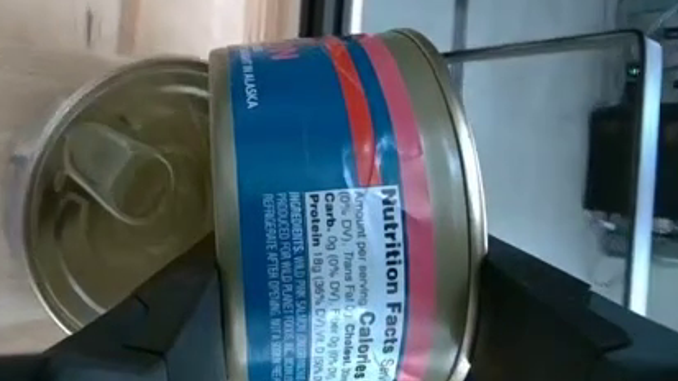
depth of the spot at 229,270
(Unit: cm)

Its depth is about 8.5 cm.

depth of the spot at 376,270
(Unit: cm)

Its depth is about 9.0 cm.

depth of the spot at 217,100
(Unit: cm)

Its depth is about 9.2 cm.

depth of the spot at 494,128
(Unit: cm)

Its depth is about 193.1 cm.

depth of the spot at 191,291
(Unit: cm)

Its depth is about 7.6 cm.

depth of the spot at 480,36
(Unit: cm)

Its depth is about 183.0 cm.

